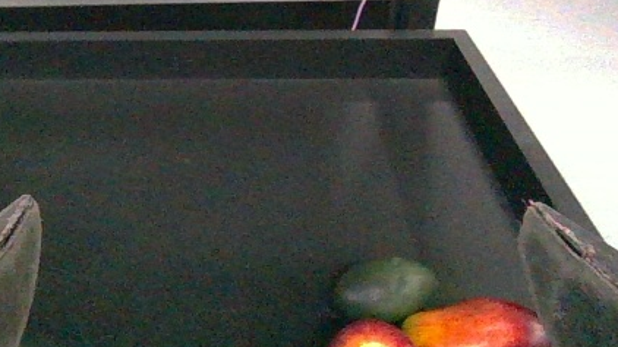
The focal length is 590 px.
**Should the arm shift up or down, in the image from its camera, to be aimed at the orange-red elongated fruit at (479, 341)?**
down

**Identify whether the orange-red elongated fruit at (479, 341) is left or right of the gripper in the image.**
right

